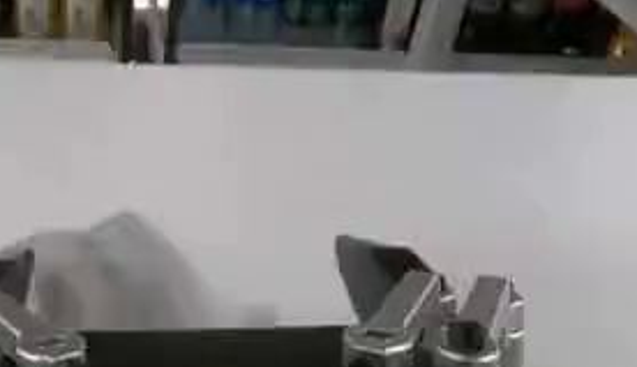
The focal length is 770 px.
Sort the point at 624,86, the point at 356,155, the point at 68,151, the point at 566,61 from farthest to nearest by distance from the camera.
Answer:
the point at 566,61 > the point at 624,86 > the point at 356,155 > the point at 68,151

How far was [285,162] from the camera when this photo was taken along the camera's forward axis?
0.298 metres

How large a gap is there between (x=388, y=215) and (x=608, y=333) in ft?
0.249

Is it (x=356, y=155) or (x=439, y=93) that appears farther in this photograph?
(x=439, y=93)

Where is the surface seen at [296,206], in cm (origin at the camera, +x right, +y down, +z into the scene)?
(-0.9, 0.8, 27.9)

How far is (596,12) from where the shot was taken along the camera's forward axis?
1.253 m

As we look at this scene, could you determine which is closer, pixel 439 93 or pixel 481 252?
pixel 481 252

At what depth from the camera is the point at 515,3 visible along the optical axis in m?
1.226

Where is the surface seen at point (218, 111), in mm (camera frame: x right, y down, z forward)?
(-42, -30, 316)

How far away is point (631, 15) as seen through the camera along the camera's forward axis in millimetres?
649

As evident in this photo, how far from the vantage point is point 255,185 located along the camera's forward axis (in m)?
0.282

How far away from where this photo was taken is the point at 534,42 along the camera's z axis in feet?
4.154

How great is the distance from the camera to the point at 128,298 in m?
0.227

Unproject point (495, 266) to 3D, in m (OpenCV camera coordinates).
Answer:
(0.058, 0.027, 0.277)

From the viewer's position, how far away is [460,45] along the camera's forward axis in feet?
4.040

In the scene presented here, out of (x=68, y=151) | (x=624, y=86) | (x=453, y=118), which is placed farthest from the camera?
(x=624, y=86)

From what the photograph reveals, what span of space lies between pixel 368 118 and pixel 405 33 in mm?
906

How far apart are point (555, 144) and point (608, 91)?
0.224 ft

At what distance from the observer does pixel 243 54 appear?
1.127 metres

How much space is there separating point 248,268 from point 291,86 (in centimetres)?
11.7

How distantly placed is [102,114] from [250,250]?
3.57 inches

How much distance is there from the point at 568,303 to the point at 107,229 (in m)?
0.152
